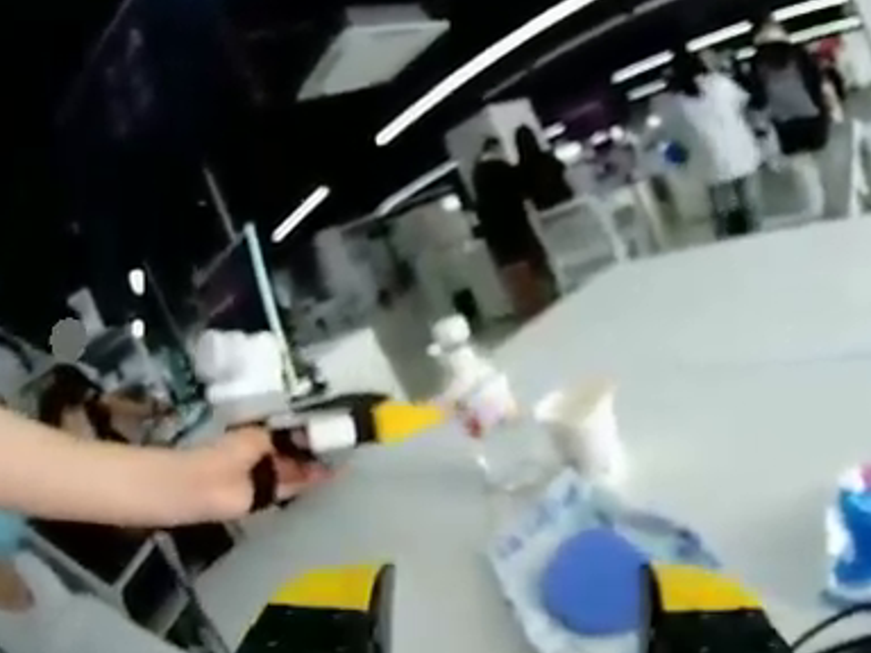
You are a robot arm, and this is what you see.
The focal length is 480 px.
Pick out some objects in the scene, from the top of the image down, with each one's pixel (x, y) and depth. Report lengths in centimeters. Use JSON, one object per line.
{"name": "white chair", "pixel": [629, 216], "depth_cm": 351.6}
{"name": "white chair", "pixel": [579, 239], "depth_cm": 287.0}
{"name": "white paper cup", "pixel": [581, 425], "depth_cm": 38.3}
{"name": "clear plastic bottle", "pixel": [477, 425], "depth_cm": 44.7}
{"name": "blue round lid", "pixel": [595, 586], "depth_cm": 29.2}

